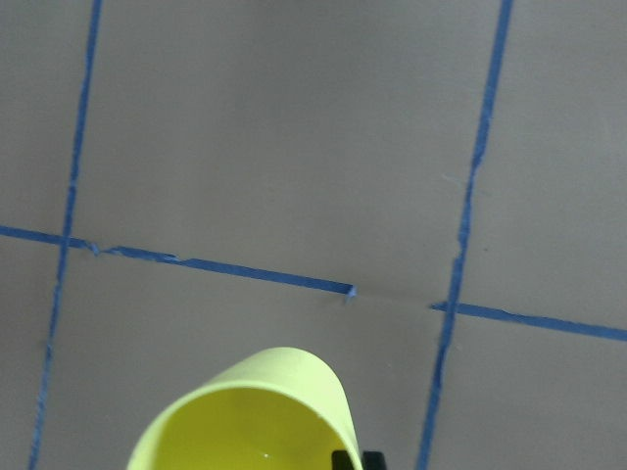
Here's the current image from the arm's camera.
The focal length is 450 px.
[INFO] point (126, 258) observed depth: 464 mm.
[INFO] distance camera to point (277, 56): 441 mm.
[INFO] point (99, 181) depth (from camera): 468 mm.
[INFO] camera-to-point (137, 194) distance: 462 mm.
